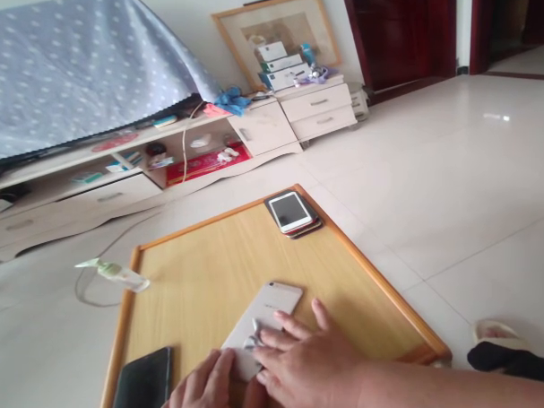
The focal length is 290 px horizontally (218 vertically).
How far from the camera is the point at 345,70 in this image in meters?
1.865

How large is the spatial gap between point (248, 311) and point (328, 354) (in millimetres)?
181

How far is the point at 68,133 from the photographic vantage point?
185.9 cm

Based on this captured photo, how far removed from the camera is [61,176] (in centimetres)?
207.5

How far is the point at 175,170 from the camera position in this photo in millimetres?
2086

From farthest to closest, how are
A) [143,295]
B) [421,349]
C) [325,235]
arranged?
[143,295]
[325,235]
[421,349]

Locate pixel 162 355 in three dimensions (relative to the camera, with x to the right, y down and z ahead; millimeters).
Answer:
(-152, 296, 525)

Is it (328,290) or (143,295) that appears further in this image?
(143,295)

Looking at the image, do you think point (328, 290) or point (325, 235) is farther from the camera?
point (325, 235)

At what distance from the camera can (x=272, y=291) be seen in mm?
518

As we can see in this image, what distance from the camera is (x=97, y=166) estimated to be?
1.903 m

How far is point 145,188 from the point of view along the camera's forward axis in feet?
6.204

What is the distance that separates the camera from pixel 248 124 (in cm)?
167.9

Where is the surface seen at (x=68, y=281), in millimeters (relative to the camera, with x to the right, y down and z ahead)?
(-967, 486, 1761)

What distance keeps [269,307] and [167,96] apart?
1.645 meters

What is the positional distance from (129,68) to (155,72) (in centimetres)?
11.5

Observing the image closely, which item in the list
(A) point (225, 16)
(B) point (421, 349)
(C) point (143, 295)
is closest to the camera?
(B) point (421, 349)

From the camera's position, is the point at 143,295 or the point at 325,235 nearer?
the point at 325,235

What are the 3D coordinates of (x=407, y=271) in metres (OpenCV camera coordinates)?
(0.443, 0.292, 0.910)

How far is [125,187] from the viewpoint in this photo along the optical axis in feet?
6.126

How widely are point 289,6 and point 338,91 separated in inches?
30.57

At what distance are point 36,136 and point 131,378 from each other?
1.970 meters

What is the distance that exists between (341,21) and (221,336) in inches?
88.40
